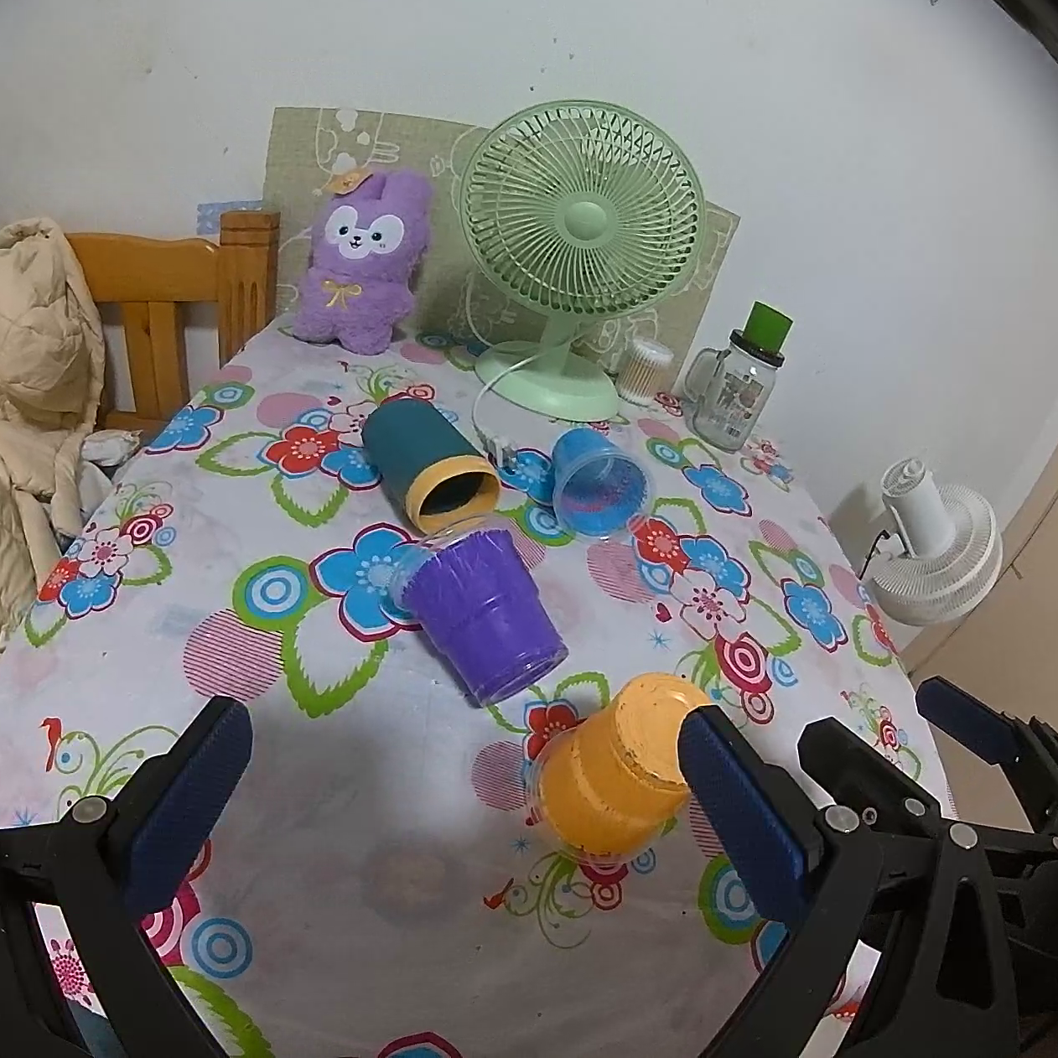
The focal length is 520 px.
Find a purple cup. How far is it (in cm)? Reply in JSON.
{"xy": [466, 583], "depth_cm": 24.8}
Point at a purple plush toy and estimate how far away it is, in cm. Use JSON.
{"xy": [369, 238], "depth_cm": 48.1}
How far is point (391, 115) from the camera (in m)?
0.439
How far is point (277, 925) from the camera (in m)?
0.166
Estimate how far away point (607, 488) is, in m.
0.420
